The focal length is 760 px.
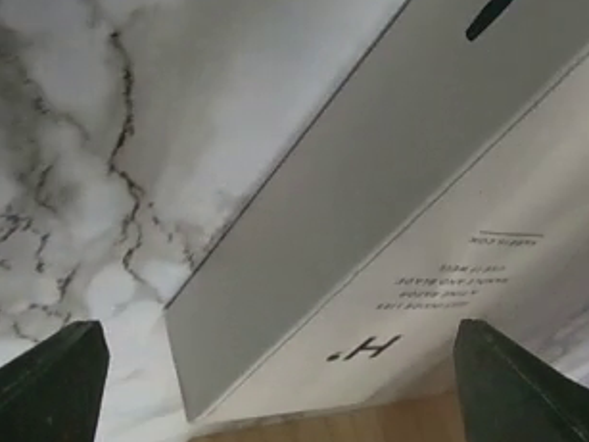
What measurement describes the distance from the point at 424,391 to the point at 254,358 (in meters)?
0.227

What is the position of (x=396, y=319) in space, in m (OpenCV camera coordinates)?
(0.023, 0.022, 0.170)

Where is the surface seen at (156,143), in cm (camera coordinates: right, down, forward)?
(-2.7, -1.5, 14.7)

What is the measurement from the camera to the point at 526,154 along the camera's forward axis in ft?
0.401

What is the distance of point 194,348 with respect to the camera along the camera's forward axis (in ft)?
0.632

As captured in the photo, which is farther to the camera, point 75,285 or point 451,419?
point 451,419

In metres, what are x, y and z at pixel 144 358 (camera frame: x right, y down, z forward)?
(-0.047, 0.043, 0.235)

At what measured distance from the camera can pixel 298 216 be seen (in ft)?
0.521

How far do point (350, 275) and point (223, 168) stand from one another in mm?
38

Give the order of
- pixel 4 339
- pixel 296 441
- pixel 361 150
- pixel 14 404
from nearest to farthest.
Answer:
pixel 14 404
pixel 361 150
pixel 4 339
pixel 296 441

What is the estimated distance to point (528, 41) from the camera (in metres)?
0.111

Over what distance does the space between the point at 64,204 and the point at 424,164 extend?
0.074m

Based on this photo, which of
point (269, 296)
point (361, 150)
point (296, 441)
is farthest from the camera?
point (296, 441)

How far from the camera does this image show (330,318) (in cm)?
15.7

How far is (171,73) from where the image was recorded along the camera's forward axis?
13.2 centimetres

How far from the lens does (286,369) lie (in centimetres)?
17.5

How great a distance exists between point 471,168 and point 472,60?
0.056ft

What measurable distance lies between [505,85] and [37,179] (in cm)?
8.8

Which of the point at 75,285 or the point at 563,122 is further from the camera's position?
the point at 75,285

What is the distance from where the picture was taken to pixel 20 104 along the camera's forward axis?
0.417 feet

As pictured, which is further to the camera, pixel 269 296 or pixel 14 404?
pixel 269 296

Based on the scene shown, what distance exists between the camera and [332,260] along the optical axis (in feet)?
0.483
